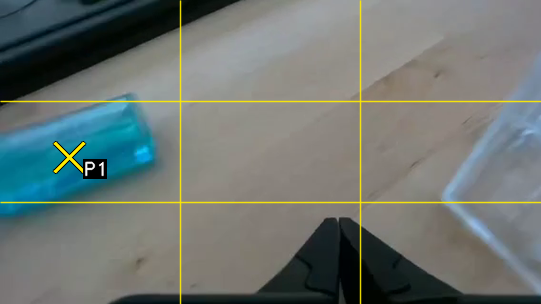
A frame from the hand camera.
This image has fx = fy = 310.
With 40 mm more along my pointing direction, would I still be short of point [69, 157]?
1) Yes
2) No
2
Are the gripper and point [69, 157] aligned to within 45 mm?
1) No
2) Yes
1
